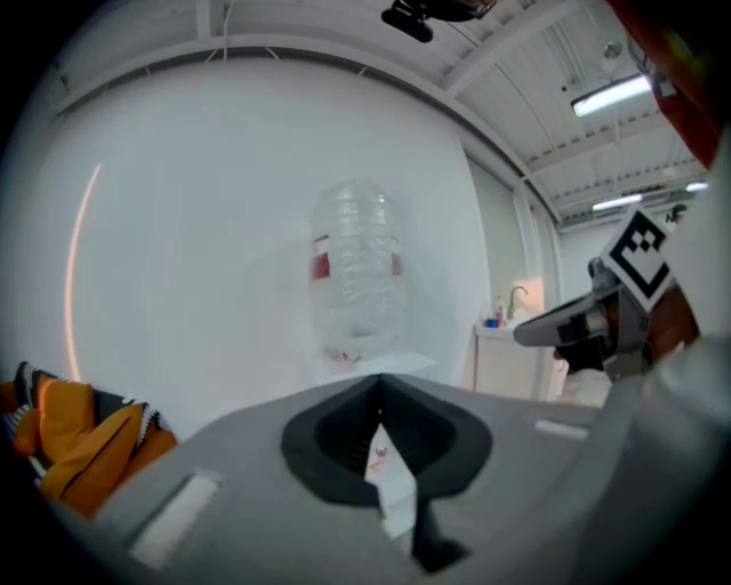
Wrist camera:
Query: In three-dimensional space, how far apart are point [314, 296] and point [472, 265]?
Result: 1.031 m
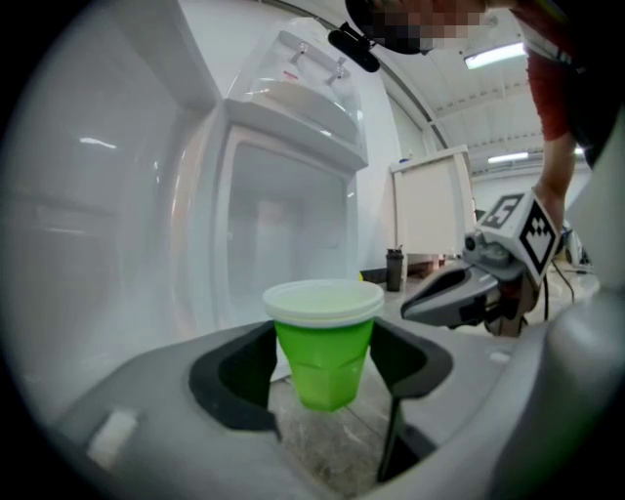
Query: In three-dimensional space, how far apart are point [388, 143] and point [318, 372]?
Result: 1.368 m
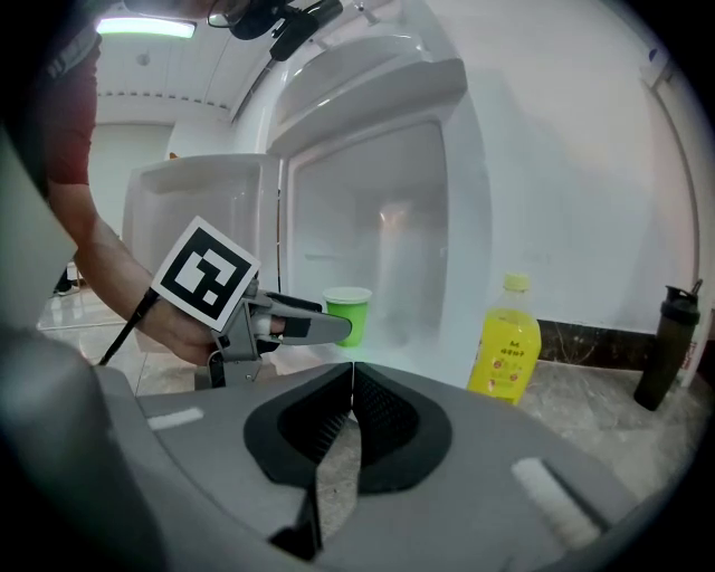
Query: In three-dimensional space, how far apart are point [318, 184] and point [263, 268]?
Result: 0.179 m
